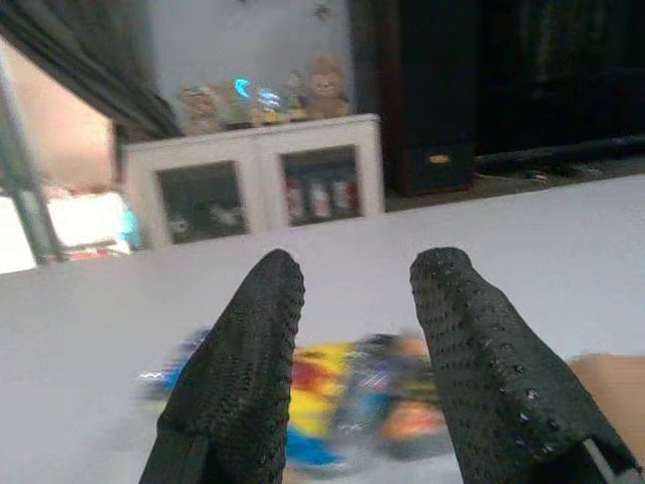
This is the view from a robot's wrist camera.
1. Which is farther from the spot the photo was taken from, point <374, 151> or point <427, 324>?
point <374, 151>
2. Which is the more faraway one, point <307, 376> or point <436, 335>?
point <307, 376>
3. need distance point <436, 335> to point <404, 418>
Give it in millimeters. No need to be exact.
172 mm
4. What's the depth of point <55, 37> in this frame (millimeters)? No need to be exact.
1172 mm
